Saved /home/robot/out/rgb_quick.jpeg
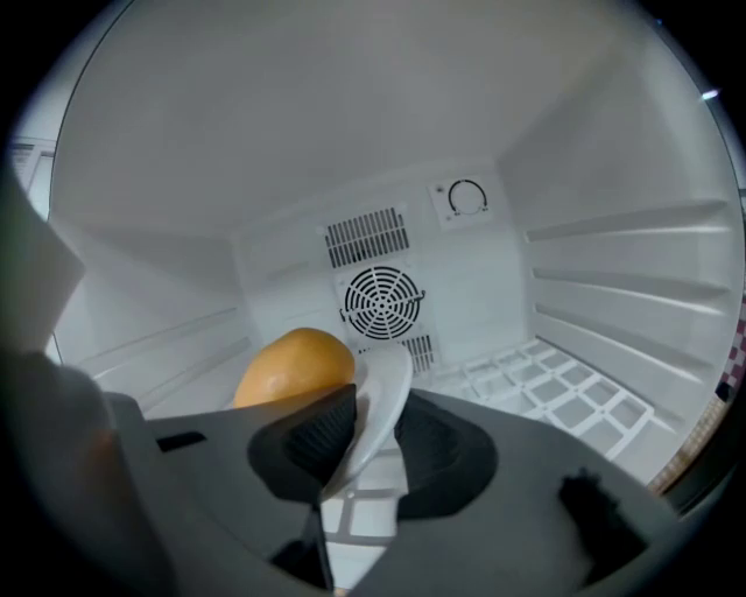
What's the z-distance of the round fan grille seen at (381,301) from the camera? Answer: 18.5 cm.
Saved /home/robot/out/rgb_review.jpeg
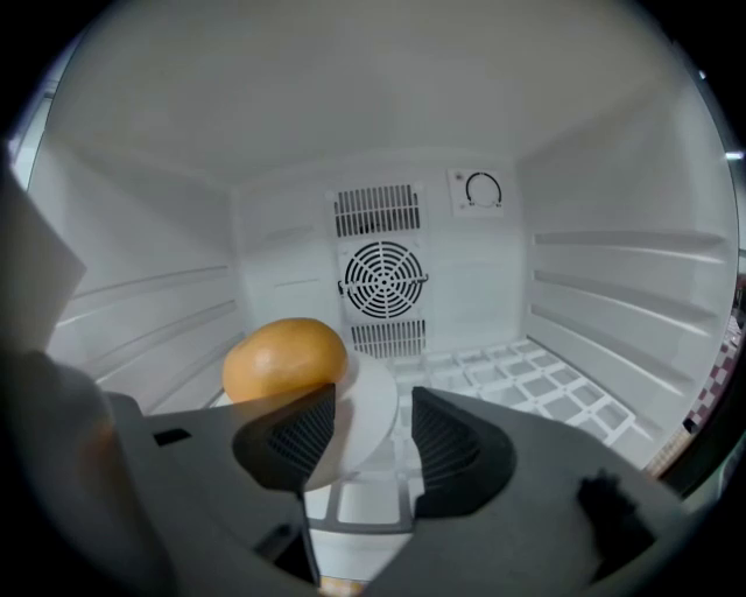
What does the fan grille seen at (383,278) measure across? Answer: roughly 8.2 cm
